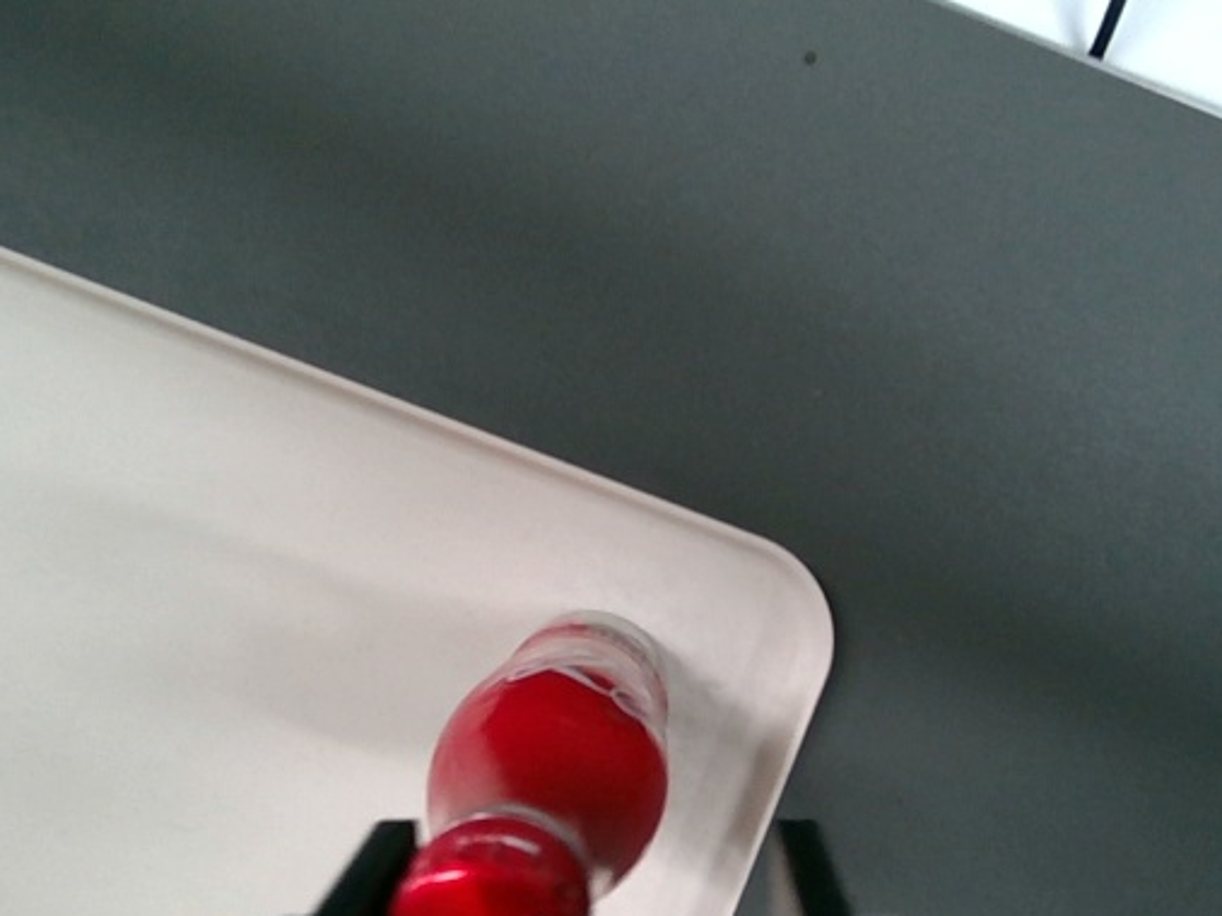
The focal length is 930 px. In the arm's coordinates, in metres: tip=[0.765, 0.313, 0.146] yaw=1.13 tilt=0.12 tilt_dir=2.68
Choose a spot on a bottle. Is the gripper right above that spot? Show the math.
Bottle: pixel (553, 767)
Spot straight below the gripper: (584, 862)
Gap right in the picture ≈ -0.007 m
Gap up in the picture ≈ 0.012 m
Picture right, in the arm's axes = (cos(yaw), sin(yaw)) = (cos(1.13), sin(1.13)) = (0.427, 0.904)
Picture up, in the arm's axes = (-sin(yaw), cos(yaw)) = (-0.904, 0.427)
Move = gap right · picture right + gap up · picture up = -0.007 · (0.427, 0.904) + 0.012 · (-0.904, 0.427) = (-0.014, -0.001) m
New position = tip + move = (0.765, 0.313) + (-0.014, -0.001) = (0.751, 0.312) m
Length of the move = √((-0.014)² + (-0.001)²) = 0.014 m
Lined up (within 0.02 m)? 0.014 < 0.02, so yes
